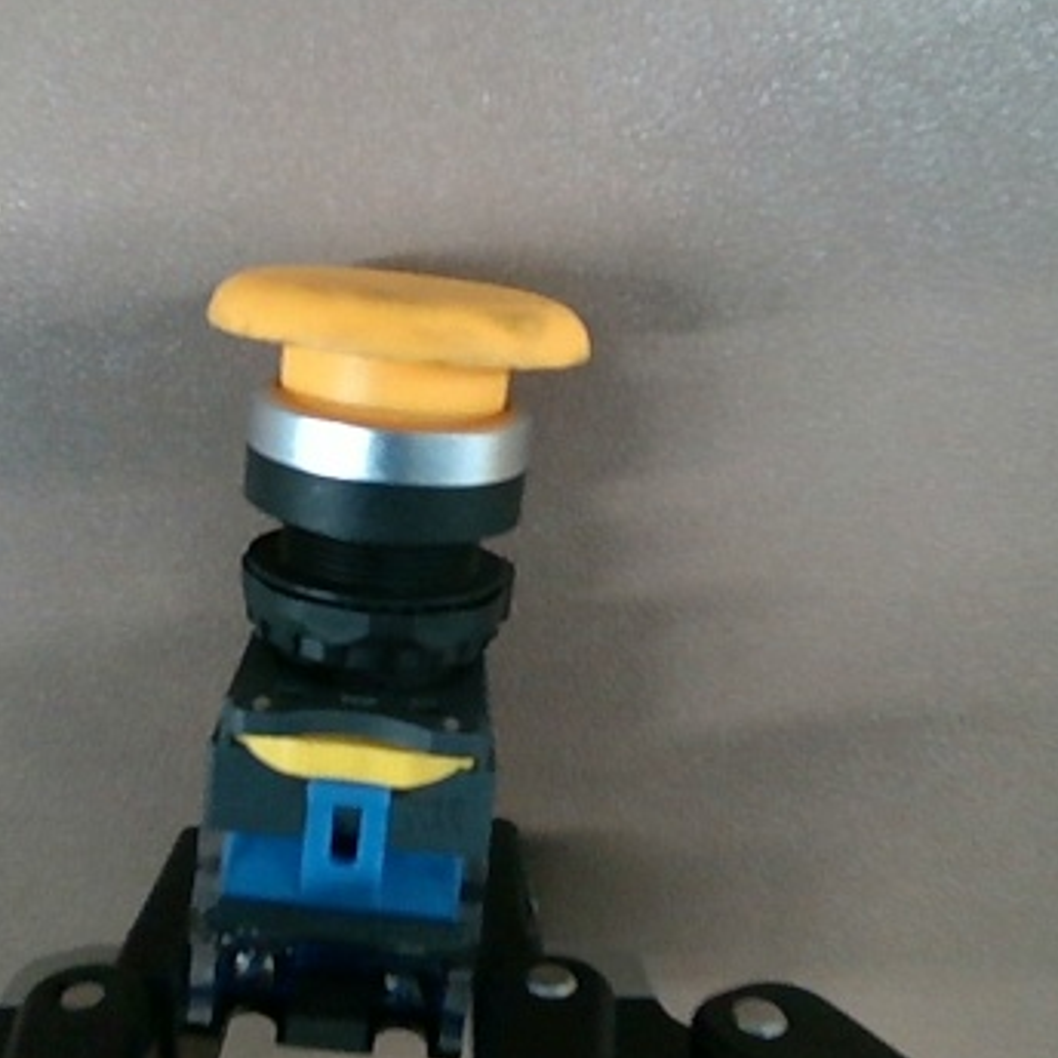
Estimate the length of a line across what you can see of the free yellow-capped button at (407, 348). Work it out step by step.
Real size ≈ 3.3 cm
Opposite edges: (242, 336), (582, 361)
Size in the image = √((582 - 242)² + (361 - 336)²) = 341 px
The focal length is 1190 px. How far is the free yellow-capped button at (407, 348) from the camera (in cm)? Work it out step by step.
Distance from the camera = focal length × real size / size in the image = 1190 × 3.3 / 341 = 11.5 cm
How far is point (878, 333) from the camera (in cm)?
13.6
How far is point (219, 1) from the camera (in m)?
0.14
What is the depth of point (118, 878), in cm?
16.4
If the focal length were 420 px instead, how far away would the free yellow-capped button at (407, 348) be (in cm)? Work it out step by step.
Distance from the camera = focal length × real size / size in the image = 420 × 3.3 / 341 = 4.1 cm
